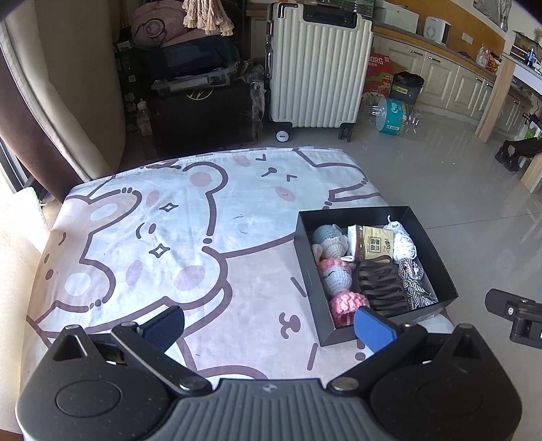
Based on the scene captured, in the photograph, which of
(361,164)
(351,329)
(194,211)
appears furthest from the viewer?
(361,164)

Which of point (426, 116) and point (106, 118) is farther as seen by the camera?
point (426, 116)

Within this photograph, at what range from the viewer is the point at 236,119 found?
822 millimetres

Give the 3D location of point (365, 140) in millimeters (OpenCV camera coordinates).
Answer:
(402, -350, 1023)

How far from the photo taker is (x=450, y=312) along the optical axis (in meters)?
0.51

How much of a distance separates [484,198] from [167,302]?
1.25 m

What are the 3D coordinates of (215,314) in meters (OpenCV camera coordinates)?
(-0.074, 0.123, 0.321)

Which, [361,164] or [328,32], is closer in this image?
[328,32]

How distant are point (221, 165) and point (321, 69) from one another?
55.0 cm

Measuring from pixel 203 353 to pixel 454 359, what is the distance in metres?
0.29

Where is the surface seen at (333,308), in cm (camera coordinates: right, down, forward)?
(7.1, 9.8, 27.1)

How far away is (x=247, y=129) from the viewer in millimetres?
863

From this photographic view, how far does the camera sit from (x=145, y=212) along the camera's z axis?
0.45m

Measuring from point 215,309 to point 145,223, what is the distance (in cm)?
22.0

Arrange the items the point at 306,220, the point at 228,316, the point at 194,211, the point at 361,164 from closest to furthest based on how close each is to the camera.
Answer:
the point at 228,316, the point at 306,220, the point at 194,211, the point at 361,164

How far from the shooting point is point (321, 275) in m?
0.32

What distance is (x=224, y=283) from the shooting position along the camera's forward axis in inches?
13.96

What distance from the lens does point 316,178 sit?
53.1 cm

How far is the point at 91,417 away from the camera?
0.03m

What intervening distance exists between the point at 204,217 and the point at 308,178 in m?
0.23

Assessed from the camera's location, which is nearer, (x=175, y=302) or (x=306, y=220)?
(x=175, y=302)

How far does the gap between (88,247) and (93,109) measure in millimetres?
394

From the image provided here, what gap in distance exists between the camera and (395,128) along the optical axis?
1034 mm
